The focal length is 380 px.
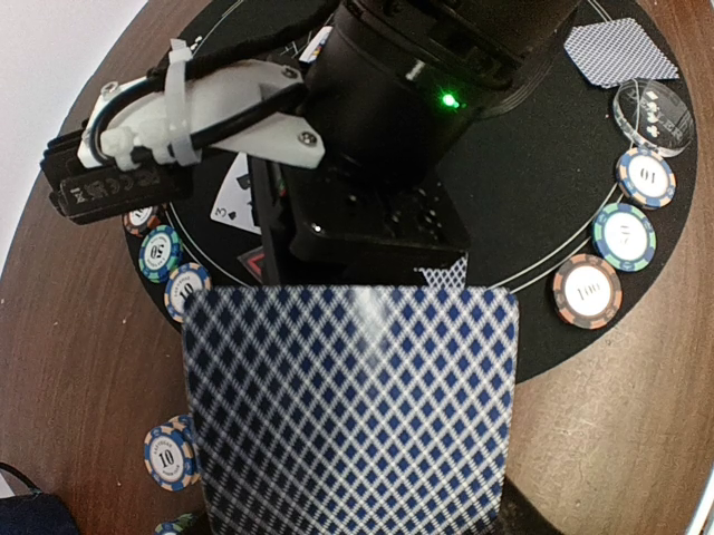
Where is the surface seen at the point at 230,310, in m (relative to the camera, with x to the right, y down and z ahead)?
(-0.023, 0.005, 0.060)

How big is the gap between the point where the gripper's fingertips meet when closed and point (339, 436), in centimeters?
3.9

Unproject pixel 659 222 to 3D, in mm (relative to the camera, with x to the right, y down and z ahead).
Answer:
(172, -33, 173)

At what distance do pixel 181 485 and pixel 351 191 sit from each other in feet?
0.619

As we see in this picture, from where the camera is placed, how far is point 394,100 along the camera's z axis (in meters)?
0.094

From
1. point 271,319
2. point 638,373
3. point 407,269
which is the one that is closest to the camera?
point 271,319

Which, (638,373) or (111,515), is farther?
(111,515)

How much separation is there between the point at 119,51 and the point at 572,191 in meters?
0.532

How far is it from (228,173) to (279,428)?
22.5cm

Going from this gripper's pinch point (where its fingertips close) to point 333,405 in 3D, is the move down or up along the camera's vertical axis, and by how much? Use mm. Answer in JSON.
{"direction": "up", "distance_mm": 31}

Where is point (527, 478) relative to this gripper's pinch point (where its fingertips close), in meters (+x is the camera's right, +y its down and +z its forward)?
(0.083, 0.052, 0.073)

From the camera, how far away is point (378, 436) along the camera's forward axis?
0.208 feet

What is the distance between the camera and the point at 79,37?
13.08 inches

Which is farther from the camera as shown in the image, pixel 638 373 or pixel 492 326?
pixel 638 373

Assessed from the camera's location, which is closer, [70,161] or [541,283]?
[70,161]

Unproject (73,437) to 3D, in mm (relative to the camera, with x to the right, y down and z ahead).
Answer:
(-257, 139, 239)

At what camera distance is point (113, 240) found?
26.9 cm

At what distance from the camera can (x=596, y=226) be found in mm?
177

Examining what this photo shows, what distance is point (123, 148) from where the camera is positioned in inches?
3.27

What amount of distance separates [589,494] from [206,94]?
0.242m

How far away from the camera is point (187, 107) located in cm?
8.5

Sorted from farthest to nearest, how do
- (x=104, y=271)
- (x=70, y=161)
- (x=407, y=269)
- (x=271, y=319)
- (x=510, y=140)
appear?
(x=104, y=271) > (x=510, y=140) > (x=407, y=269) > (x=70, y=161) > (x=271, y=319)

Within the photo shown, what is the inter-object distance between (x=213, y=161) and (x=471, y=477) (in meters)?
0.265

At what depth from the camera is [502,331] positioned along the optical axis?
0.065 metres

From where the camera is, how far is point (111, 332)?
0.248 m

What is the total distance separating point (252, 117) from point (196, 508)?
0.241 metres

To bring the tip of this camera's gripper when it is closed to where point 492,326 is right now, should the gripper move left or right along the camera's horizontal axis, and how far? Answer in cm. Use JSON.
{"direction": "right", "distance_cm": 2.2}
